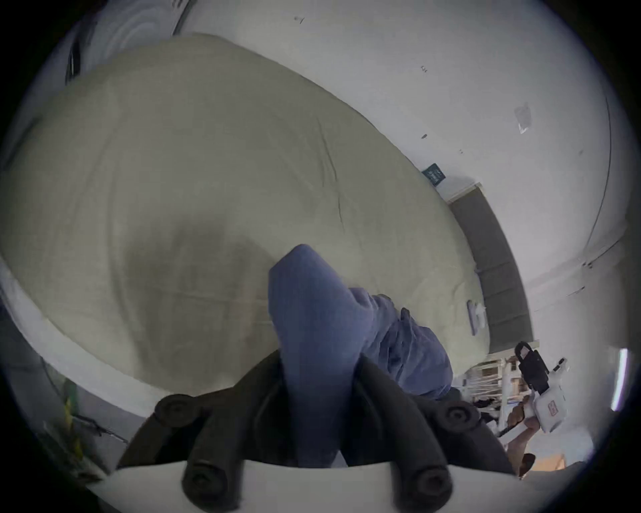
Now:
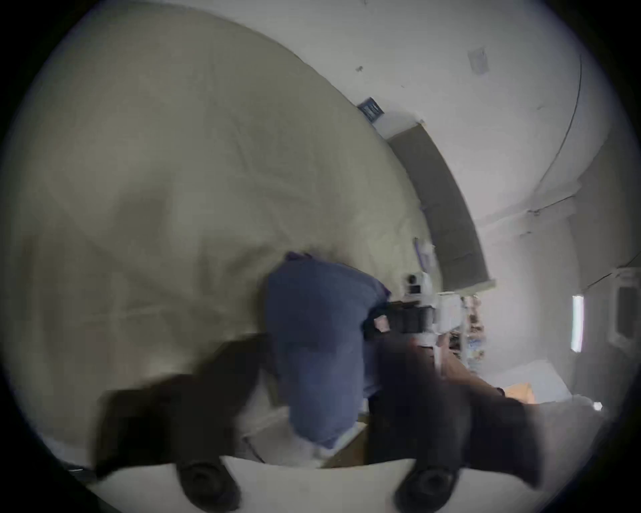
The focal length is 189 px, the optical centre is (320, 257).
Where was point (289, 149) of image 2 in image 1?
[379, 232]
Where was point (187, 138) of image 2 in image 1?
[327, 225]
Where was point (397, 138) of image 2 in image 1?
[457, 201]
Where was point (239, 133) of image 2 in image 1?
[352, 222]
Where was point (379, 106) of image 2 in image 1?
[442, 171]
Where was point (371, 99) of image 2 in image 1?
[435, 165]
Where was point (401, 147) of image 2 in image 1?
[460, 210]
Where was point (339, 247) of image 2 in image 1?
[406, 302]
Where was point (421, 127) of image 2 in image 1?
[479, 190]
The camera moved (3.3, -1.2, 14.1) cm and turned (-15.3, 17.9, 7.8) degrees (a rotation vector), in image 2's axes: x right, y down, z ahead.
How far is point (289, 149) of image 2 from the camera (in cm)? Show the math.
In image 1: (379, 232)
Lens distortion: too large to triangulate
Depth ≈ 23.6 cm
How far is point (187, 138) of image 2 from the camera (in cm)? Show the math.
In image 1: (327, 225)
Lens distortion: too large to triangulate
Depth ≈ 12.4 cm
